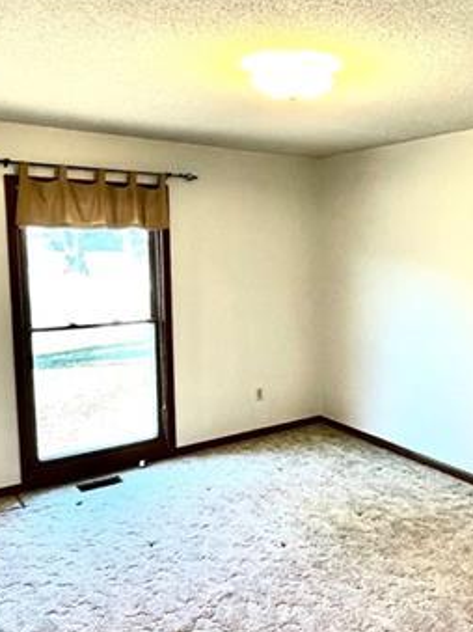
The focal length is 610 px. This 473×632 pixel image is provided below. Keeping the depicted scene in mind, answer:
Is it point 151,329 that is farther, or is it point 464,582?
point 151,329

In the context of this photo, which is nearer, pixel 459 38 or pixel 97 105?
pixel 459 38

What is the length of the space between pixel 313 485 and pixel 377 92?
255cm

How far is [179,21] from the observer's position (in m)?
2.21

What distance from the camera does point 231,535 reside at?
3.49 m

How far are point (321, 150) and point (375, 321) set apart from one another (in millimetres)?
1434

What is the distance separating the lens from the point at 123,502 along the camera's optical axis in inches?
159

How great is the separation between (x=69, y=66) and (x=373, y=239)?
2.66 metres

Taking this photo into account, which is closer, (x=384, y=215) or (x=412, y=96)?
(x=412, y=96)

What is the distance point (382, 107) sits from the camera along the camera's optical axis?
3305 millimetres

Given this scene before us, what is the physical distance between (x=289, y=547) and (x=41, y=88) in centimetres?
269

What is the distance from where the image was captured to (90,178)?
430cm

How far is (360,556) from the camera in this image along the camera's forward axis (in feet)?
10.4

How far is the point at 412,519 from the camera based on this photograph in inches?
140

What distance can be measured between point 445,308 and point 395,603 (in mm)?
2065

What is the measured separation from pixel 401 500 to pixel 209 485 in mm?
1289

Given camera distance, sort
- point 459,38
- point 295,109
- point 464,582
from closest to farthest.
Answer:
point 459,38
point 464,582
point 295,109

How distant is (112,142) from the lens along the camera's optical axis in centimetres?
443

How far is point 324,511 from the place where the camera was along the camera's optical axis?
372 centimetres

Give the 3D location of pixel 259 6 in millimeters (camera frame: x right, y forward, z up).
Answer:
(89, 2040, 1031)

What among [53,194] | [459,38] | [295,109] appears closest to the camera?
[459,38]

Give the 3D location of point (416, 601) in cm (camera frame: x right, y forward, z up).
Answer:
(83, 273, -131)

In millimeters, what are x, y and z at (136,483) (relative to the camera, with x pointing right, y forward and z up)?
(-641, 4326, -1138)
